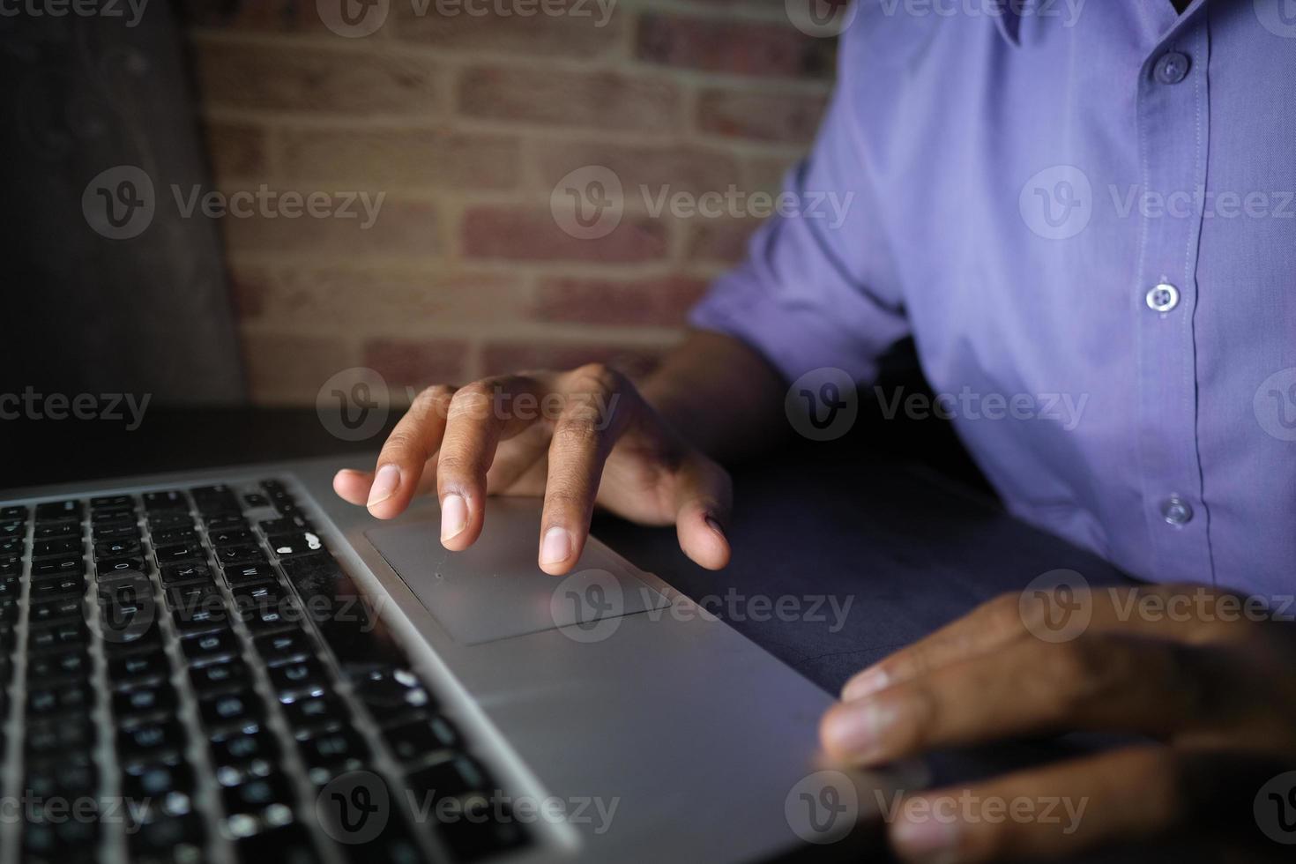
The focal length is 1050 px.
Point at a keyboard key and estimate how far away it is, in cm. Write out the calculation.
Pixel: (393, 696)
Edges: (355, 685), (435, 706)
Apparent size = √((435 - 355)² + (706 - 685)²) = 83 px
Physical size ≈ 1.9 cm
Distance = focal length × physical size / apparent size = 1050 × 1.9 / 83 = 24.0 cm
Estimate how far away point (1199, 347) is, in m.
0.365
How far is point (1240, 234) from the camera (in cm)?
35.3
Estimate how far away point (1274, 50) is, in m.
0.344
